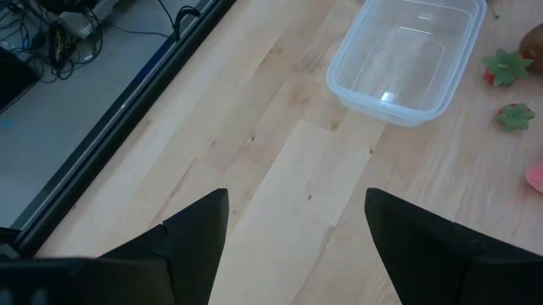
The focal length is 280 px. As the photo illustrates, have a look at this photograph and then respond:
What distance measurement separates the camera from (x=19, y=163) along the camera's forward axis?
1.570 m

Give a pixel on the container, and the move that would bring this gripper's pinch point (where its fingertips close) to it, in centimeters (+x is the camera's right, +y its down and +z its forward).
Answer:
(405, 58), offset (15.5, -14.0, 23.2)

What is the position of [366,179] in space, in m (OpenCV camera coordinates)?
(0.098, 0.026, 0.290)

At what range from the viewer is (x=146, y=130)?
378 mm

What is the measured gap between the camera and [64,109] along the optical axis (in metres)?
1.676

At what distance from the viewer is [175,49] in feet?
1.336

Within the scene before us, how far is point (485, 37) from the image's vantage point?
0.330m

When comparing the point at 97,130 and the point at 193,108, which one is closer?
the point at 193,108

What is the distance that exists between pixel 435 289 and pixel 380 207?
1.18 inches

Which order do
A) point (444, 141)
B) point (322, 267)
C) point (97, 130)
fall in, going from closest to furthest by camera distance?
1. point (322, 267)
2. point (444, 141)
3. point (97, 130)

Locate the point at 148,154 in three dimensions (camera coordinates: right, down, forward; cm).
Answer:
(-16.5, 0.0, 36.0)

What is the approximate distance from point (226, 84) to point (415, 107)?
241 mm

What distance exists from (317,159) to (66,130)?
5.961 ft

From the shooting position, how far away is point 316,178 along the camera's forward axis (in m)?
0.301

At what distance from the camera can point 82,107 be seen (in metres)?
1.649

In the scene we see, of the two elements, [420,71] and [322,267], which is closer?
[322,267]

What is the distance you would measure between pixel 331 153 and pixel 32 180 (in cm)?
183.9

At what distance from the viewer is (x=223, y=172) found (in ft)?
1.074
